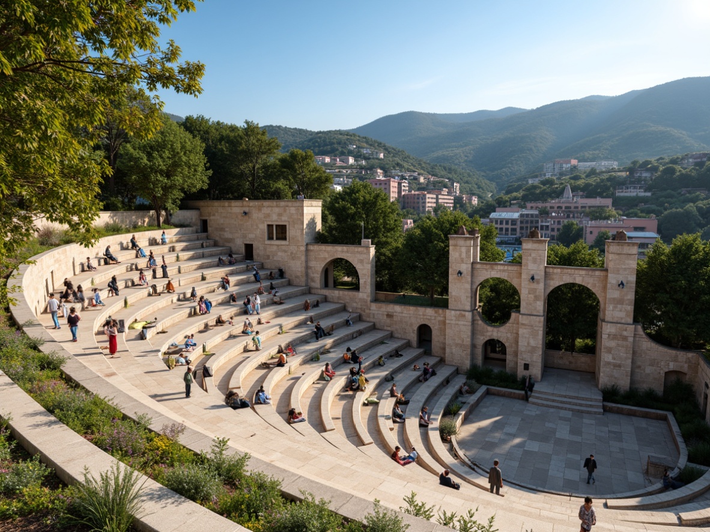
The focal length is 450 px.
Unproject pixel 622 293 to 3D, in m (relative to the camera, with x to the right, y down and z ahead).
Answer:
(14.05, 1.44, 23.55)

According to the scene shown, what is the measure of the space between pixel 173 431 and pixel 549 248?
27.0m

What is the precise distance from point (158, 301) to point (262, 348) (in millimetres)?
6093

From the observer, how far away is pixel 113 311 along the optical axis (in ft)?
68.5

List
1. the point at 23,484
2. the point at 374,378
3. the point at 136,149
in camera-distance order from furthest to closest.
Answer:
the point at 136,149, the point at 374,378, the point at 23,484

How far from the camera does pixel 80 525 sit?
5781mm

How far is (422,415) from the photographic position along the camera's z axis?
20016 mm

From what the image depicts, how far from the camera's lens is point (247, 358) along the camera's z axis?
68.0 ft

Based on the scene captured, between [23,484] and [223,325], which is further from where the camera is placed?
[223,325]

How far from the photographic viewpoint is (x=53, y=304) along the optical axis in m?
16.7

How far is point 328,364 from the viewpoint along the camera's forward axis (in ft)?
71.2

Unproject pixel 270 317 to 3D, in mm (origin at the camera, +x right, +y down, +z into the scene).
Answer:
(-4953, 2993, 26078)

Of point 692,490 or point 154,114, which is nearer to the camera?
point 154,114

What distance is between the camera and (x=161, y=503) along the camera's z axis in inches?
239

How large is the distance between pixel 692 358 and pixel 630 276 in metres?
4.99

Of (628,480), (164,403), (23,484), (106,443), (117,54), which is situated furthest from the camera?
(628,480)

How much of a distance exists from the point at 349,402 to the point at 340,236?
18.1m

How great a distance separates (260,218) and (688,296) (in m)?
27.1

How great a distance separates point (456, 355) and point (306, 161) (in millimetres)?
26784

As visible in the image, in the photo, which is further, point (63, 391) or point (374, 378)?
point (374, 378)

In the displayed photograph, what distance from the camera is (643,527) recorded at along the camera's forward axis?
39.8 feet

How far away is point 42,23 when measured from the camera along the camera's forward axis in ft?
23.6

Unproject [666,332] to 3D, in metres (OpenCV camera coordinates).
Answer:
(16.50, 3.52, 23.70)
